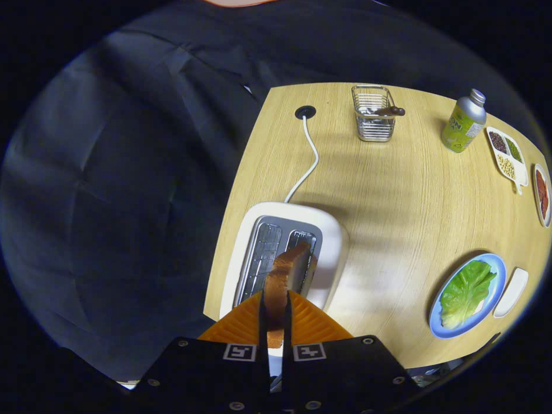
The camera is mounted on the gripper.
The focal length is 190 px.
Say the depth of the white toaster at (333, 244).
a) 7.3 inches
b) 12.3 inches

a

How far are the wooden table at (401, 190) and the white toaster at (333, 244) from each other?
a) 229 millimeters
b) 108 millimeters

a

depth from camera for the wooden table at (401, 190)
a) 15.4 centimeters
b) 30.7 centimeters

b

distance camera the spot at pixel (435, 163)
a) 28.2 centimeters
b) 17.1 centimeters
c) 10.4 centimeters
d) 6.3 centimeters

a

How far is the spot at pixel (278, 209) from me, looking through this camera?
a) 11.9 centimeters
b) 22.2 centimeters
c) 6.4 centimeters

b

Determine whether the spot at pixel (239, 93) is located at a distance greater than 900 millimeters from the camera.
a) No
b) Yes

a

